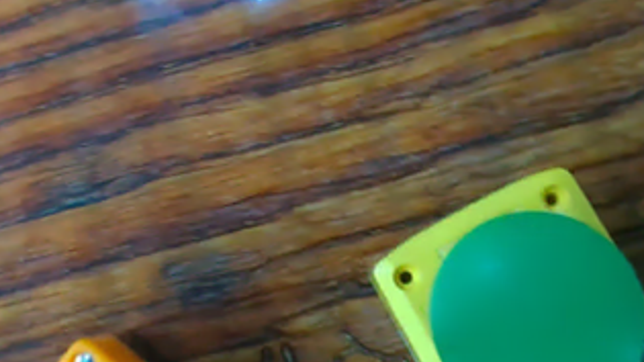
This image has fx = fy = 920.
So which is further, the spot at pixel [491, 350] or the spot at pixel [585, 150]? Answer: the spot at pixel [585, 150]
how far the spot at pixel [7, 21] from the spot at pixel [426, 313] Answer: about 0.215 m
Camera distance of the spot at pixel [348, 129]? Answer: about 0.364 m
How far apart are the spot at pixel [491, 350] and the spot at pixel [348, 129] in real space, point to point? Answer: about 0.122 m
